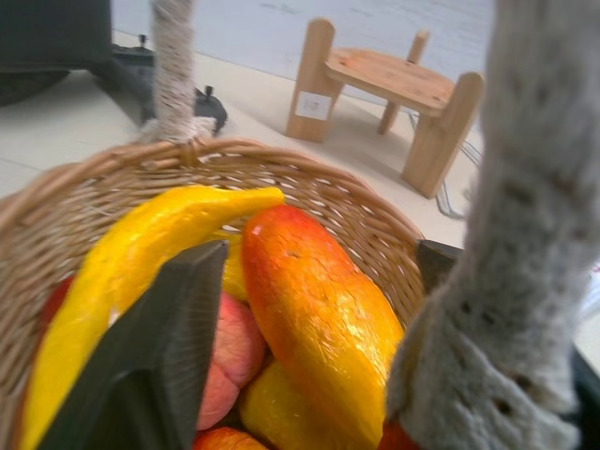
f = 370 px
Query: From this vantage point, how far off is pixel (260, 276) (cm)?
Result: 15.2
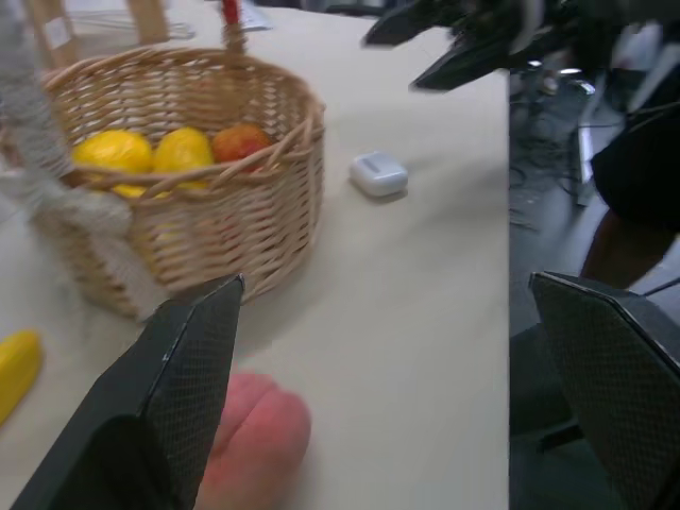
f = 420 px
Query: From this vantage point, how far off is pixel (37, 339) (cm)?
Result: 24.6
